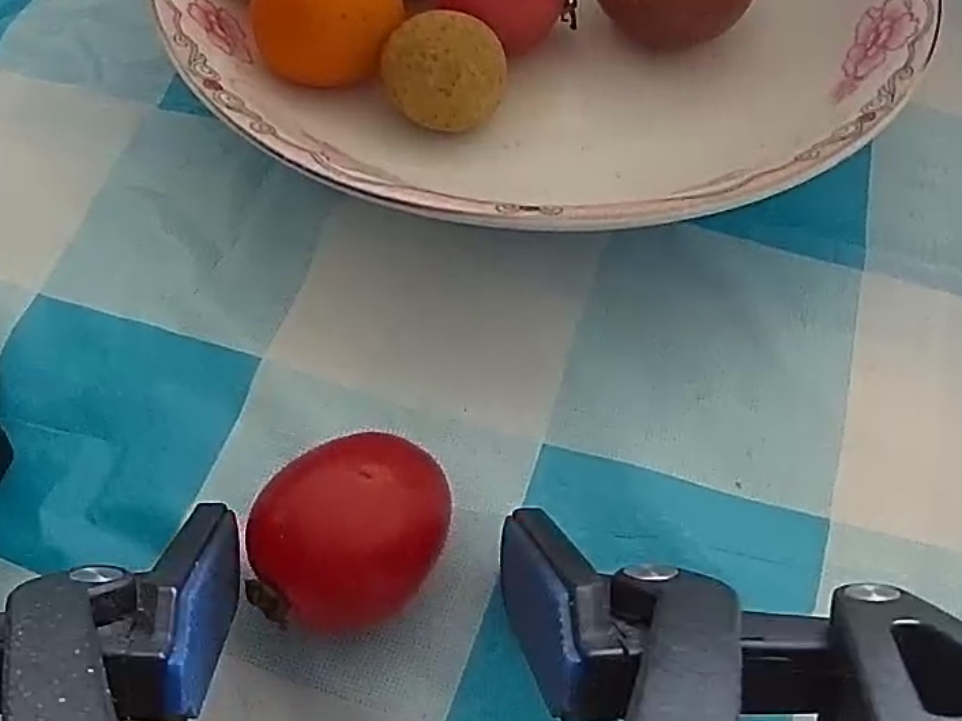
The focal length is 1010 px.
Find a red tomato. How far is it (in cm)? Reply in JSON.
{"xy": [346, 530], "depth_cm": 12.9}
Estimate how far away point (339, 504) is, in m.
0.130
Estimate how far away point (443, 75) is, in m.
0.195
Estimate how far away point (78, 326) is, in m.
0.199
